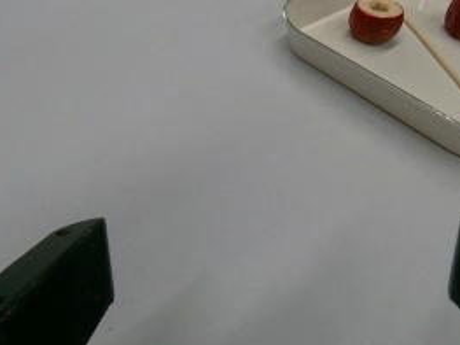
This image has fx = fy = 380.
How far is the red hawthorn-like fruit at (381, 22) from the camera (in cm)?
20.7
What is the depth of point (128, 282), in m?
0.132
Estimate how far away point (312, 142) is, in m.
0.177
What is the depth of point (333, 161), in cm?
17.0
